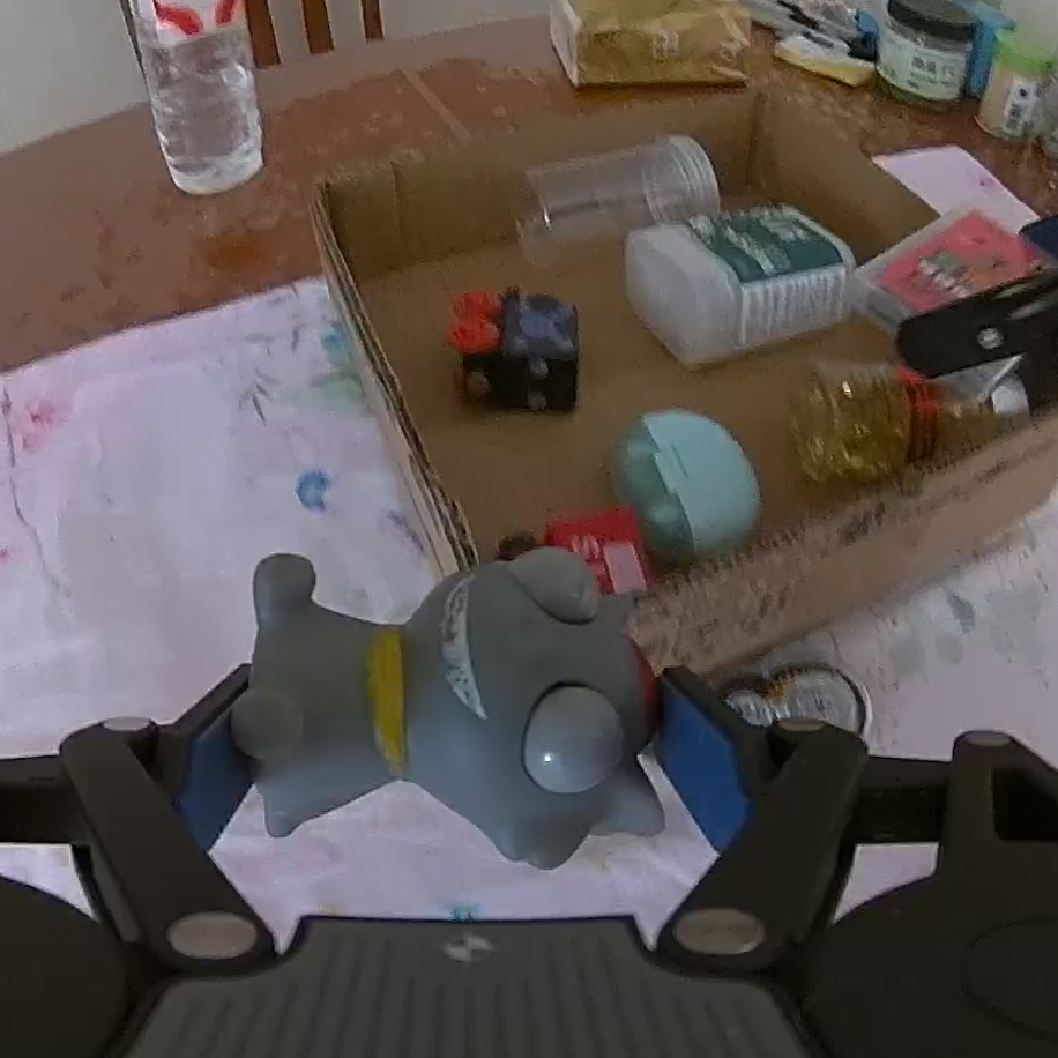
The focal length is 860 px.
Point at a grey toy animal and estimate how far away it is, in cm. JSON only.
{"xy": [511, 694], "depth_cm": 12.7}
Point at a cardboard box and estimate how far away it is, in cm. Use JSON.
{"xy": [415, 231], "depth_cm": 39.3}
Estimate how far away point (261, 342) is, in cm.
39.1
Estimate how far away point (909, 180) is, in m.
0.468
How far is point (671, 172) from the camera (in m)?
0.374
